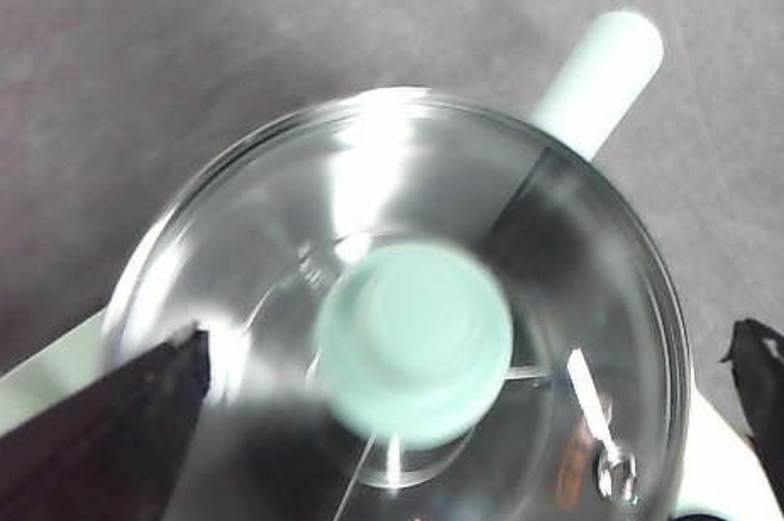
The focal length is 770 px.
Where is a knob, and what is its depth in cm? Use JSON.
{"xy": [412, 340], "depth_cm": 17.0}
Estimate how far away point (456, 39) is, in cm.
41.9
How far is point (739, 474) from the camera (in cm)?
28.8
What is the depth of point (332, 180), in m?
0.234
